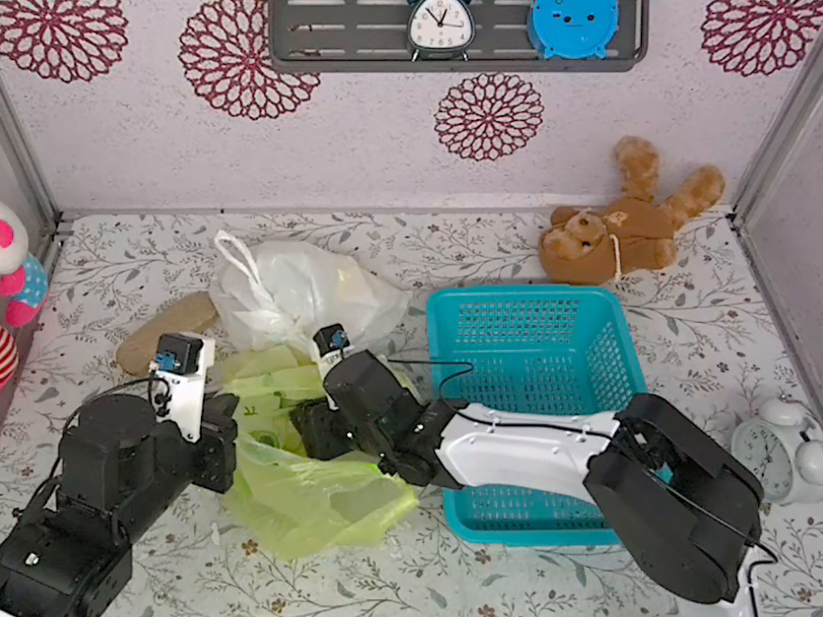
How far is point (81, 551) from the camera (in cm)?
53.0
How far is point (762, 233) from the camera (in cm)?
125.9
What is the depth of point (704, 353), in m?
1.067
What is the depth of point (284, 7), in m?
0.956
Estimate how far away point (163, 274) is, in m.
1.163
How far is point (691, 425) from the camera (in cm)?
54.7
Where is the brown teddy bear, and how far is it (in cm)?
(581, 249), 107.5 cm
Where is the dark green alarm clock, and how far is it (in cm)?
(440, 17), 91.5 cm
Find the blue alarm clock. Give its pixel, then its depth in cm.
(574, 5), 91.7 cm
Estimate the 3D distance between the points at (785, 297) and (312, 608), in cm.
88.5
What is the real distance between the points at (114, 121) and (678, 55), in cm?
85.4
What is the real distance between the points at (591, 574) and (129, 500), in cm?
57.2
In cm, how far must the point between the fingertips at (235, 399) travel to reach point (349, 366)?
12.1
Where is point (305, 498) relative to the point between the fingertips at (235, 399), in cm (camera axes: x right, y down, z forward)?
7.4, 9.1, -3.6
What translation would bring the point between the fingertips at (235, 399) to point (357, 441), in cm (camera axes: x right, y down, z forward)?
12.4, 5.3, 4.7
